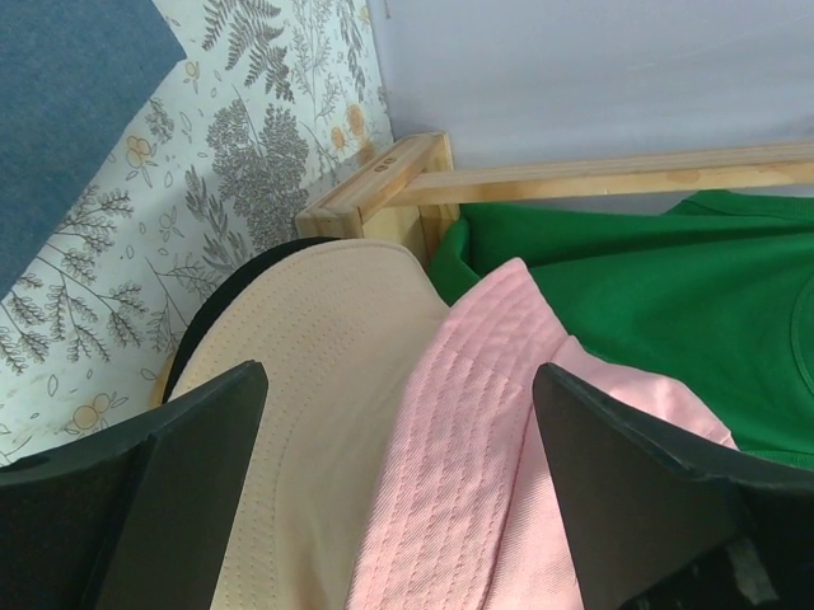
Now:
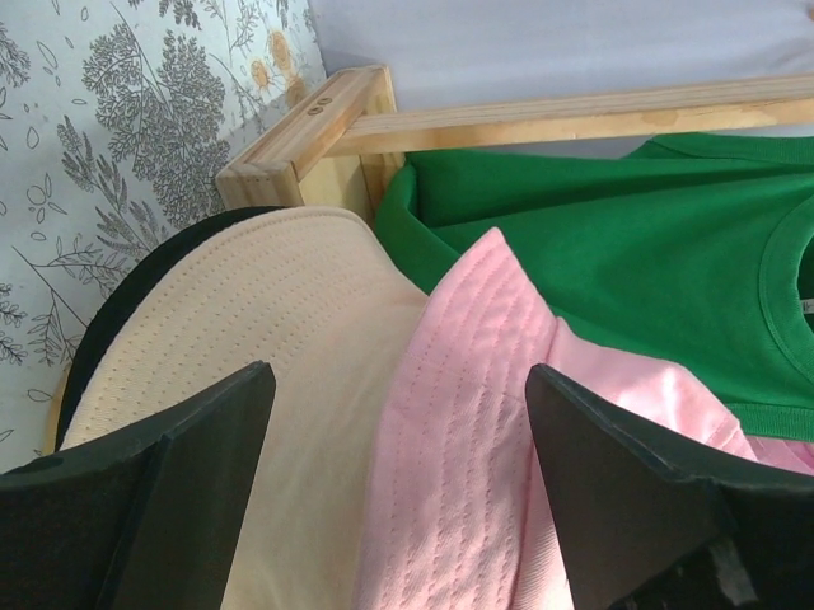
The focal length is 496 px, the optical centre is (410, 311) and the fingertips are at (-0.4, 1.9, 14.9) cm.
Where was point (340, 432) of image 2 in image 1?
[378, 405]
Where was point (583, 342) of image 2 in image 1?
[591, 356]
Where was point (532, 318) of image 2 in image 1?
[542, 328]
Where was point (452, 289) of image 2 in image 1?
[474, 299]
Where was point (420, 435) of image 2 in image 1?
[436, 400]
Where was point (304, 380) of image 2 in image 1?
[352, 368]
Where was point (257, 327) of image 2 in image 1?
[316, 328]
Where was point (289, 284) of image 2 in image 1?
[347, 295]
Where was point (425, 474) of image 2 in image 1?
[436, 427]
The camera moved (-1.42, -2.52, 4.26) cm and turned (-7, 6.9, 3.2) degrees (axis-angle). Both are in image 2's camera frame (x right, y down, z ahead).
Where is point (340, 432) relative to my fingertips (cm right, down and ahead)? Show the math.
Match in image 1: (378, 405)
Lens distortion: small
With the camera's turn undone = (378, 405) rotated by (7, -6.9, -3.2) degrees = (322, 348)
Parallax in y = 348 - 432 = -84 px
Pixels from centre = 348 - 311 = 37 px
Depth = (focal length * move down - pixels from centre * move ahead) / parallax = (496 * (-2.52) - 37 * 4.26) / (-84) = (-1249.92 - 157.62) / (-84) = -1407.54 / (-84) = 16.8 cm
Right of the camera = (x - centre x) * depth / focal length = (340 - 410) * 16.8 / 496 = -2.4 cm
Down from the camera = (y - centre y) * depth / focal length = (432 - 311) * 16.8 / 496 = 4.1 cm
From the fingertips = (right, down, depth) - fingertips = (-2.4, 4.1, 16.8) - (-0.4, 1.9, 14.9) = (-2.0, 2.2, 1.9) cm
Would closing now pinch that exact spot? no
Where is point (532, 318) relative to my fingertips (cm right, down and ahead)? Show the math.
Match in image 1: (542, 328)
Lens distortion: small
With the camera's turn undone = (542, 328) rotated by (7, -6.9, -3.2) degrees = (479, 262)
Parallax in y = 262 - 318 = -56 px
Pixels from centre = 262 - 311 = -49 px
Depth = (focal length * move down - pixels from centre * move ahead) / parallax = (496 * (-2.52) - (-49) * 4.26) / (-56) = (-1249.92 - (-208.74)) / (-56) = -1041.18 / (-56) = 18.6 cm
Right of the camera = (x - centre x) * depth / focal length = (532 - 410) * 18.6 / 496 = 4.6 cm
Down from the camera = (y - centre y) * depth / focal length = (318 - 311) * 18.6 / 496 = 0.3 cm
From the fingertips = (right, down, depth) - fingertips = (4.6, 0.3, 18.6) - (-0.4, 1.9, 14.9) = (5.0, -1.6, 3.7) cm
Would closing now pinch that exact spot? no
